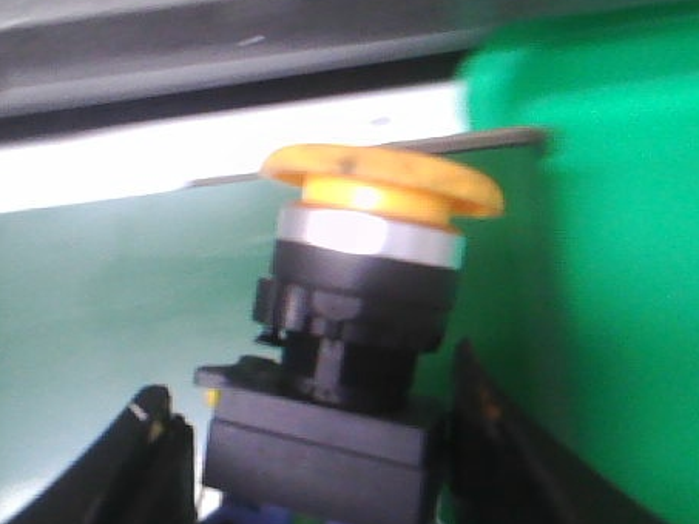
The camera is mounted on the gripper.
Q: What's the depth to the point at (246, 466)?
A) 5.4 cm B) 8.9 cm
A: B)
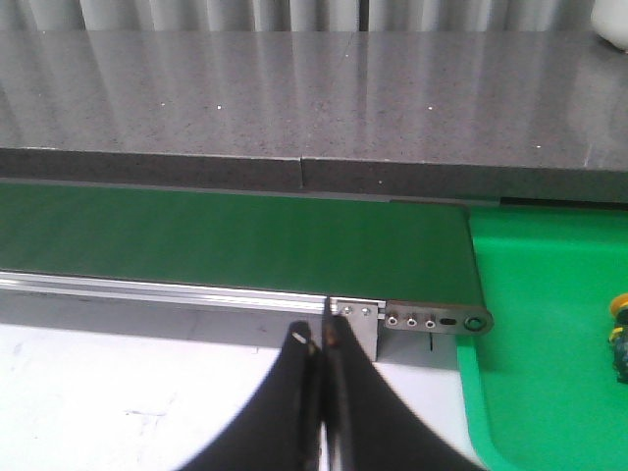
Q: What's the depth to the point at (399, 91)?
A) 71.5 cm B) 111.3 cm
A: A)
